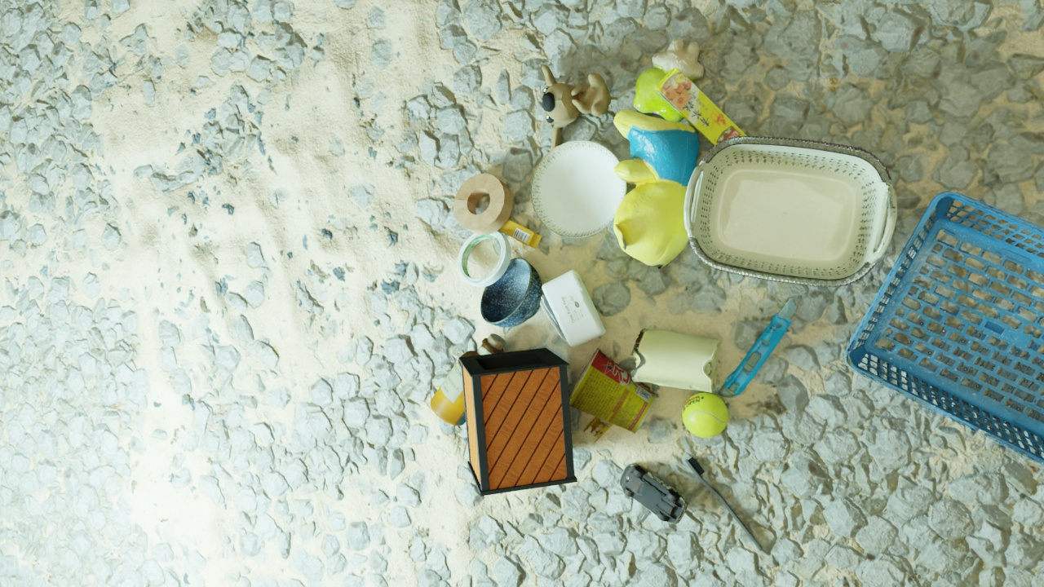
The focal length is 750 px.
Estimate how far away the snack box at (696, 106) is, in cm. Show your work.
Edges: (666, 74), (731, 138)
True span across the view ~ 13.0 cm
Span in pixels = sqrt((731 - 666)**2 + (138 - 74)**2) = 91 px
Distance from the camera = focal length * true span / span in pixels = 750 * 13.0 / 91 = 107.1 cm
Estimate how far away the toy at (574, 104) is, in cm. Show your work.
Edges: (552, 72), (552, 148)
True span across the view ~ 11.2 cm
Span in pixels = 148 - 72 = 76 px
Distance from the camera = focal length * true span / span in pixels = 750 * 11.2 / 76 = 110.5 cm
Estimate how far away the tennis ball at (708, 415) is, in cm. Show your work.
Edges: (681, 415), (729, 415)
True span across the view ~ 6.9 cm
Span in pixels = 729 - 681 = 48 px
Distance from the camera = focal length * true span / span in pixels = 750 * 6.9 / 48 = 107.8 cm
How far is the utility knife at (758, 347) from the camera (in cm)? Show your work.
Edges: (795, 303), (723, 397)
True span across the view ~ 17.1 cm
Span in pixels = sqrt((795 - 723)**2 + (397 - 303)**2) = 118 px
Distance from the camera = focal length * true span / span in pixels = 750 * 17.1 / 118 = 108.7 cm
